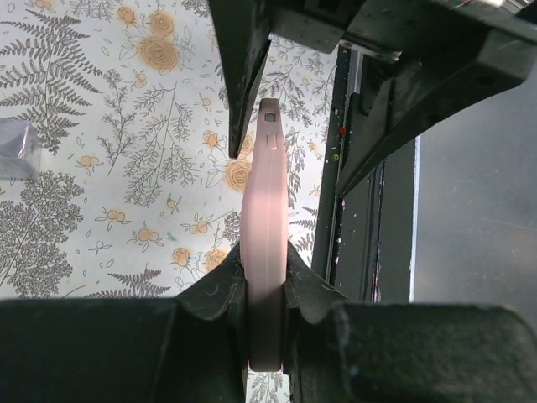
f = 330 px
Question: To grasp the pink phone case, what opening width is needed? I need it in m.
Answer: Around 0.013 metres

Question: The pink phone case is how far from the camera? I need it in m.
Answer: Around 0.090 metres

